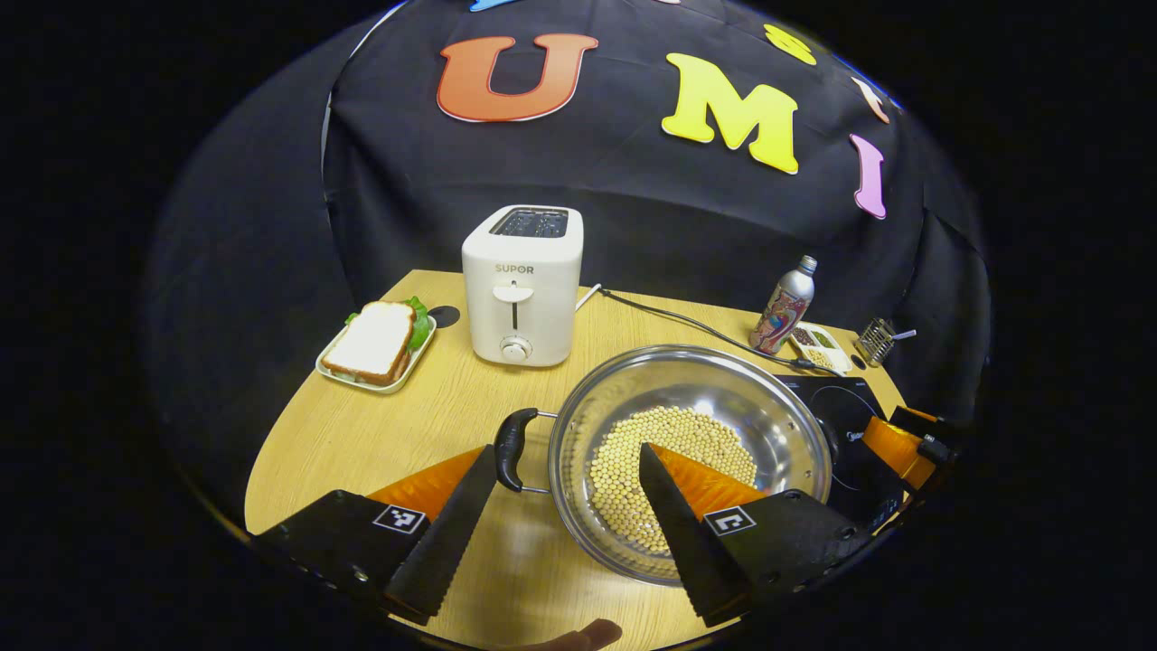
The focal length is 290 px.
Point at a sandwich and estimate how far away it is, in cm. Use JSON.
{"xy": [387, 331], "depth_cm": 28.7}
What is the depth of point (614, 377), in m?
0.248
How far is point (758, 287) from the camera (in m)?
0.594
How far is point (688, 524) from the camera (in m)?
0.078
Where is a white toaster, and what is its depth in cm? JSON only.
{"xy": [524, 245], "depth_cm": 25.5}
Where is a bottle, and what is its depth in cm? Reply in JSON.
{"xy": [793, 295], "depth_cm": 32.3}
